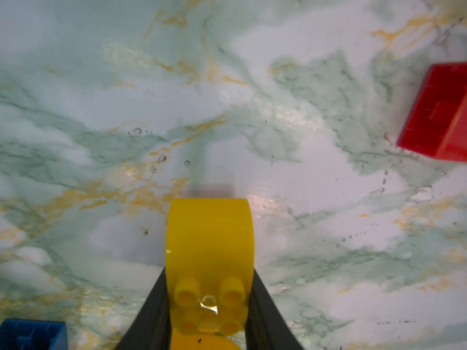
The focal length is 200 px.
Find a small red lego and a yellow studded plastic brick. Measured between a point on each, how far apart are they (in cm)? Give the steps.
Small red lego: at (440, 128), depth: about 7.2 cm
Yellow studded plastic brick: at (210, 234), depth: about 7.4 cm
Gap in the image plane: about 9.2 cm
Depth gap = 7.4 - 7.2 = 0.2 cm
Distance = sqrt(gap in the image plane^2 + depth gap^2) = sqrt(9.2^2 + 0.2^2) = 9.2 cm
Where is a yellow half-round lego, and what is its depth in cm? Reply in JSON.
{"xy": [187, 288], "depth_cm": 6.9}
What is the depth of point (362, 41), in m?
0.072
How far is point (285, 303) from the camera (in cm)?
12.0
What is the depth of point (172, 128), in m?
0.080
